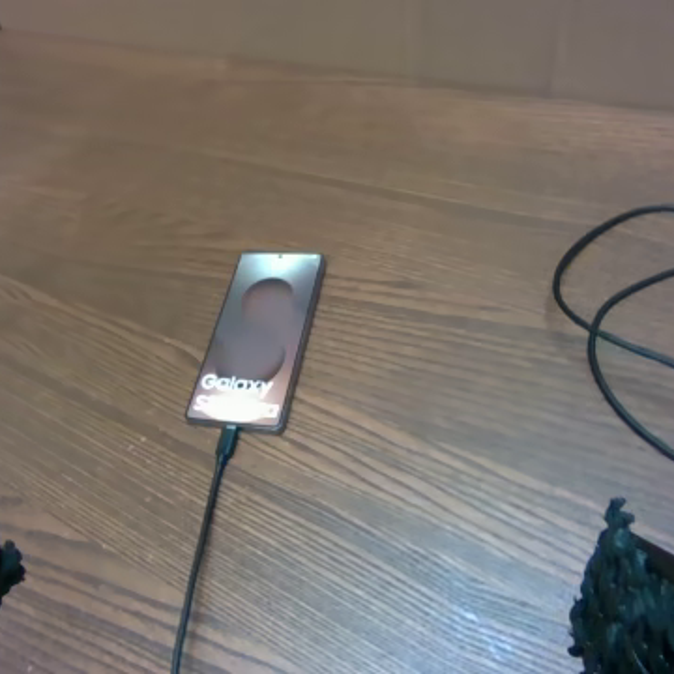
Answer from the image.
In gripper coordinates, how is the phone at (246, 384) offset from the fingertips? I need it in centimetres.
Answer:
Shift 4.0 cm to the left, 15.4 cm down and 33.0 cm forward.
